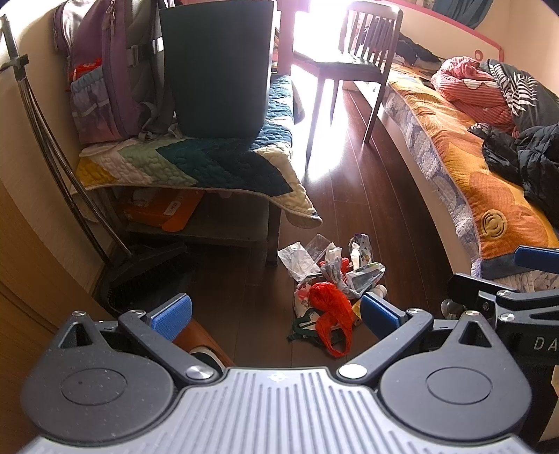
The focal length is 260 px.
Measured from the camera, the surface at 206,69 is 0.398m away.
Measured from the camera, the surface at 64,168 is 0.369m away.
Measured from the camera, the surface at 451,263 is 0.581m away.
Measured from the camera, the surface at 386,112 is 0.998m away.
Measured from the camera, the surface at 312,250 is 0.769m away.
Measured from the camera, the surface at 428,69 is 1.340m away.
